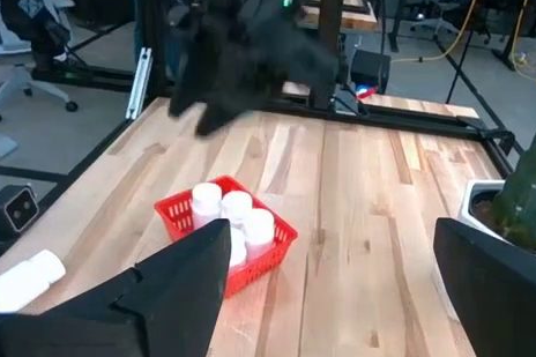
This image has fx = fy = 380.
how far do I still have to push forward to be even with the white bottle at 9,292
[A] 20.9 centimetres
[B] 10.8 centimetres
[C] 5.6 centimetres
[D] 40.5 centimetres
A
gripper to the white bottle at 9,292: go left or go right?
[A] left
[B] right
A
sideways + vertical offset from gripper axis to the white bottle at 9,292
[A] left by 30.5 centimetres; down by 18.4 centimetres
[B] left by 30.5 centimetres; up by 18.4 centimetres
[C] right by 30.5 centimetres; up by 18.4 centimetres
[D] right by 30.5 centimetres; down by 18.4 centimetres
A
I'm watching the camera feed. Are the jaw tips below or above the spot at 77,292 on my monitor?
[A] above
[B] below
A
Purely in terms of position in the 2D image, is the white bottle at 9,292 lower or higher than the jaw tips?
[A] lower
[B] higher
A
